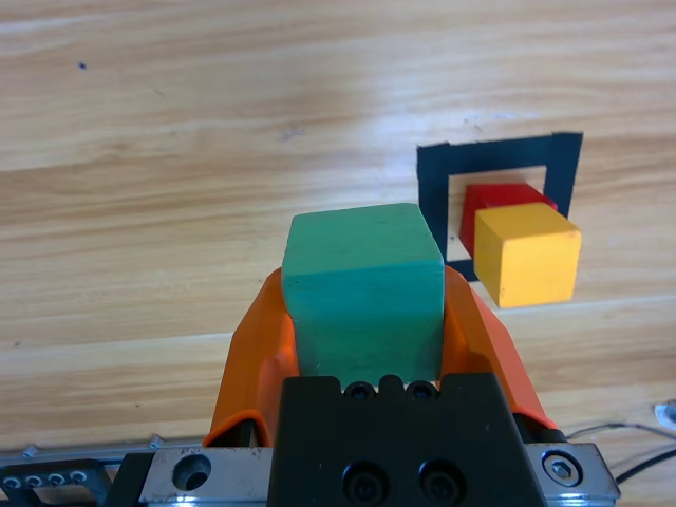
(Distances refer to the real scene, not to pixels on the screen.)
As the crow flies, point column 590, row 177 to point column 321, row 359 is 24 cm.
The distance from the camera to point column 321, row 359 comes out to 12 cm.
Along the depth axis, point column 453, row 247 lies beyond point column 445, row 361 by 17 cm.
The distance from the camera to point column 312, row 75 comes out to 24 cm.
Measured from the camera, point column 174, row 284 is 30 cm away.
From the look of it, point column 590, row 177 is 27 cm from the camera.
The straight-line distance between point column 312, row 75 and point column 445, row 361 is 19 cm.
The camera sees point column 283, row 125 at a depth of 25 cm.
